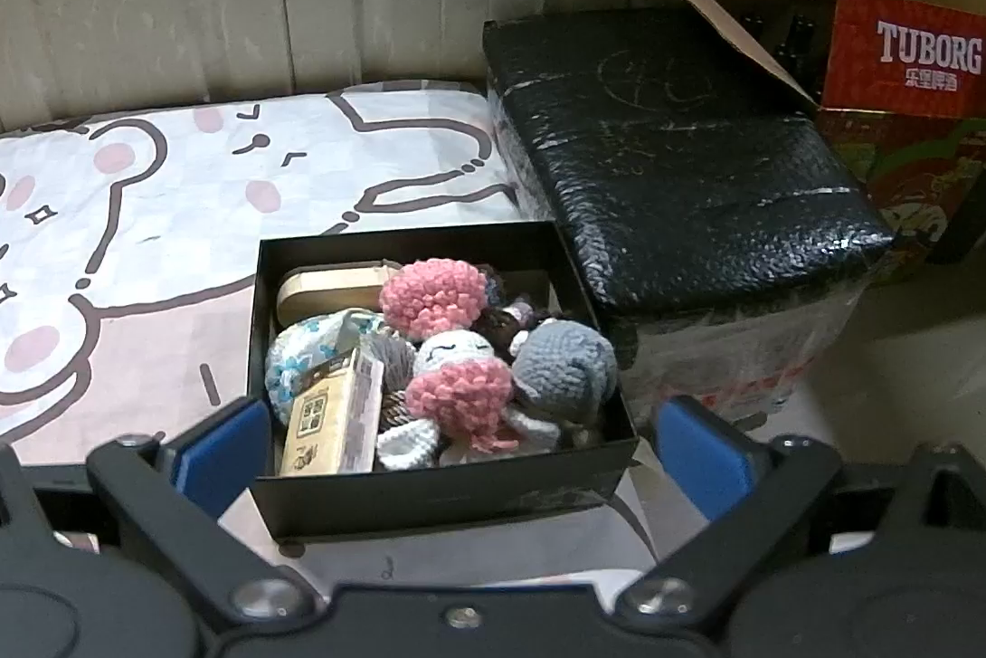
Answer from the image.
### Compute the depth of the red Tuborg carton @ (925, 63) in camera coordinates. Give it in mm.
514

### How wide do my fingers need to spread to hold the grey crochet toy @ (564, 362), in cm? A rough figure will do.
6

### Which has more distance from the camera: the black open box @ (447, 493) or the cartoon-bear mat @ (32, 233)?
cartoon-bear mat

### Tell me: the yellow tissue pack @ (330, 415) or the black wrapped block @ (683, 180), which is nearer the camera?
yellow tissue pack

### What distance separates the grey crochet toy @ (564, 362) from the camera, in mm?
334

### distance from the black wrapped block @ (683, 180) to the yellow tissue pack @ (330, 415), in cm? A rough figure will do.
29

